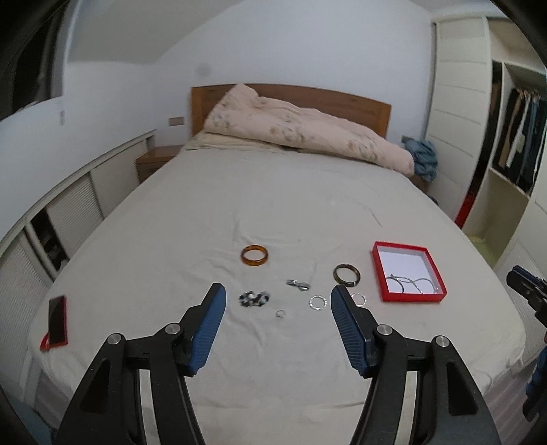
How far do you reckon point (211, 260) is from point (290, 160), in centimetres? About 95.7 cm.
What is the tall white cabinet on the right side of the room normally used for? Storing clothes
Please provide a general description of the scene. The photo shows a bedroom with a large bed covered by a pale sheet, with a wooden headboard and folded bedding at the far end. Several small items, including a brown ring-shaped band, a dark ring-shaped band and a red-edged box, are spread over the bed. Black gripper fingers are visible at the bottom of the view, and a wardrobe with hanging clothes stands on the right.
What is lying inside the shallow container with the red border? A thin, looped, wire-like item
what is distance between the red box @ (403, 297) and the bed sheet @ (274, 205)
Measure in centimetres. About 55.5 cm.
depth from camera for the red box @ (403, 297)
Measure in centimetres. About 44.9 cm.
